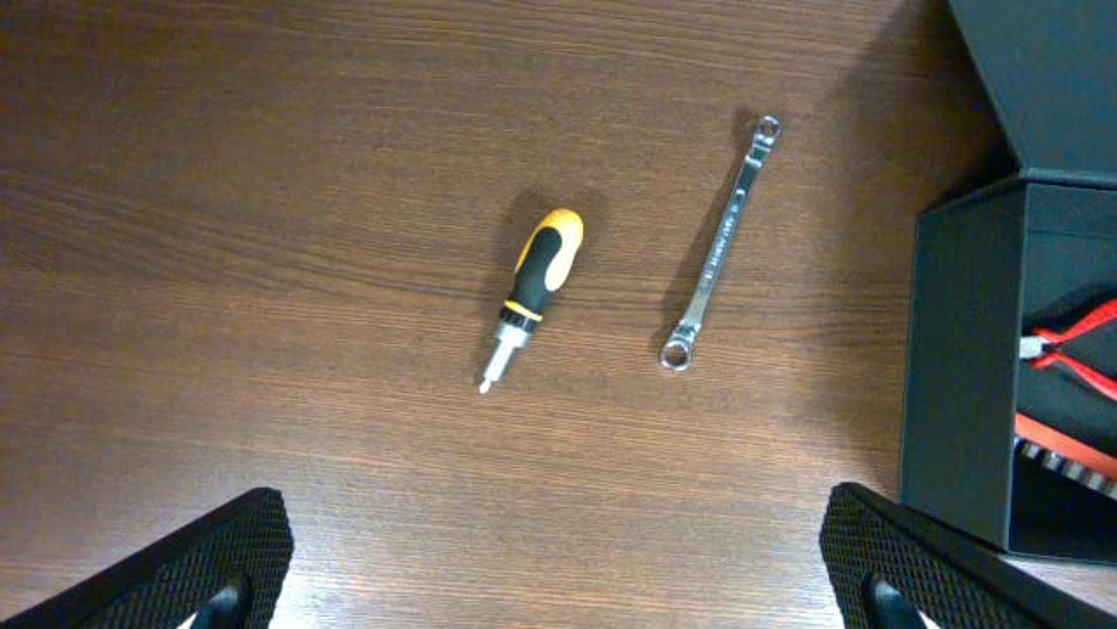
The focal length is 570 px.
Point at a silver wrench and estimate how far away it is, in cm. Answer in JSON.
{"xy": [676, 352], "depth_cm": 35.0}
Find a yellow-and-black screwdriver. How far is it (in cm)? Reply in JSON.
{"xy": [552, 245], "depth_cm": 32.5}
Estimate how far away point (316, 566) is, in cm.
34.6
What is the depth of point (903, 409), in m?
0.344
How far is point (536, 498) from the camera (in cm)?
34.6
